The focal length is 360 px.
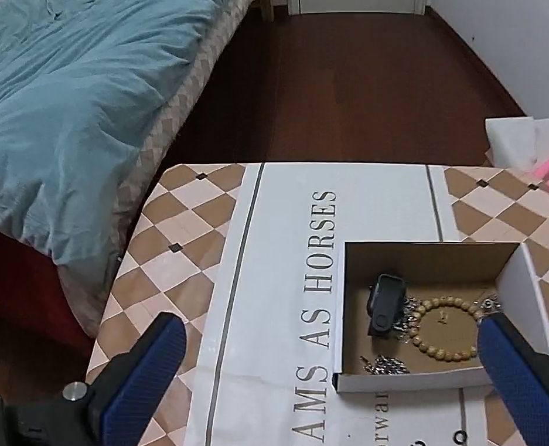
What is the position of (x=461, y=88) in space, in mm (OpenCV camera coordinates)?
(835, -615, 1387)

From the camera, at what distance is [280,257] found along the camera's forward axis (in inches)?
15.53

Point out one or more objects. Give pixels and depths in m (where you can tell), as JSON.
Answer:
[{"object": "open cardboard box", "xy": [526, 299], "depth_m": 0.261}, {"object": "checked cloth", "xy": [186, 258], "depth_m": 0.409}, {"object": "wooden bead bracelet", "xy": [445, 329]}, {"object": "black wristband", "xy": [384, 303], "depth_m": 0.289}, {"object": "blue duvet", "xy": [34, 106], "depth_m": 0.396}]

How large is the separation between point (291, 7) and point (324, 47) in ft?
2.088

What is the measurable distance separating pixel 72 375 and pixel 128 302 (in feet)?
2.025

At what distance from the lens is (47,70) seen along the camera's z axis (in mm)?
664

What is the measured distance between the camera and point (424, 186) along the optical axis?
1.428ft

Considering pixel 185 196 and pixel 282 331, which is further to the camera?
pixel 185 196

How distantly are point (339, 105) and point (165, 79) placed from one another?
91.8cm

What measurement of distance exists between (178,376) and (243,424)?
7.9 centimetres

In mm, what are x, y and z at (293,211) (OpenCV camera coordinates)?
(23, -14, 435)

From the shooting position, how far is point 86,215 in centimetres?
39.5

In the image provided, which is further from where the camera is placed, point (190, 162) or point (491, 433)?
point (190, 162)

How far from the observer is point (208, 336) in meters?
0.345

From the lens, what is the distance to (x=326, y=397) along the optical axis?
29.2 centimetres

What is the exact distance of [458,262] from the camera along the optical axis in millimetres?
314

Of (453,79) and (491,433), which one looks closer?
(491,433)

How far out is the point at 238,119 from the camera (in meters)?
1.367
